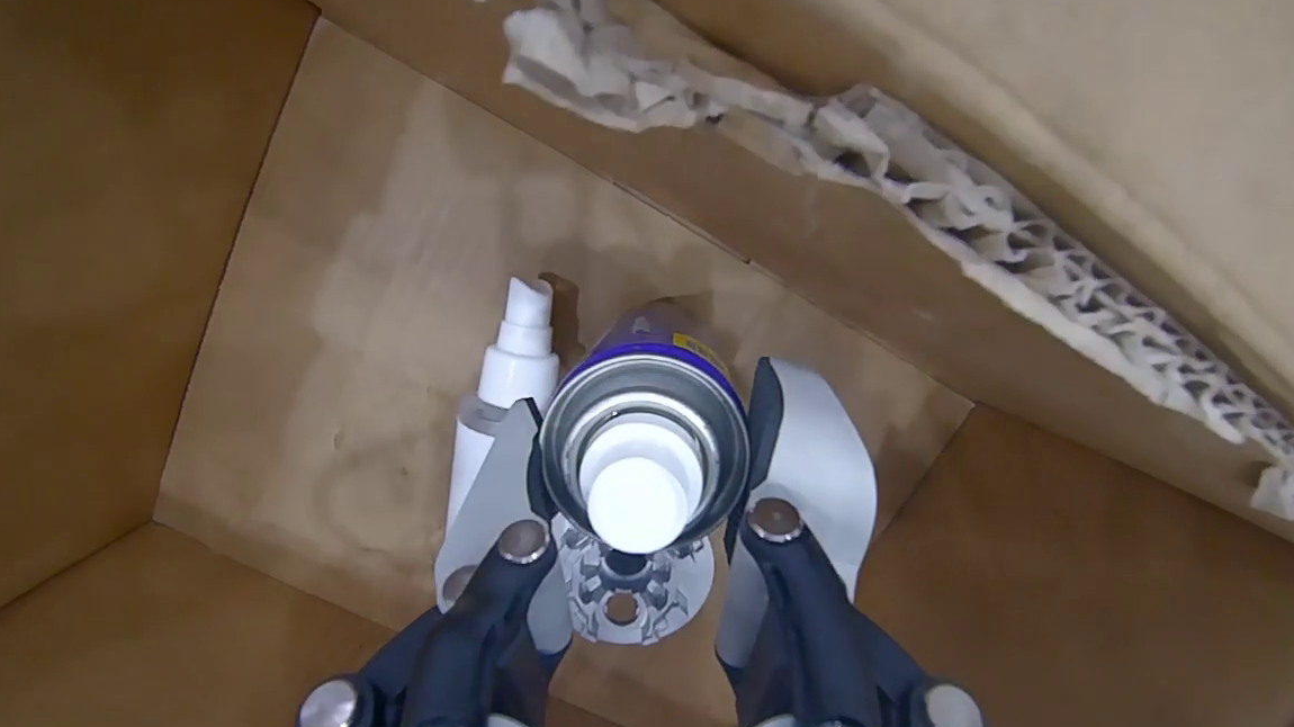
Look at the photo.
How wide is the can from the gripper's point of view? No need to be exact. 4 centimeters
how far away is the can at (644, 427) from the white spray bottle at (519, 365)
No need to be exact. 10 centimeters
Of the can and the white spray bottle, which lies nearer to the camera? the can
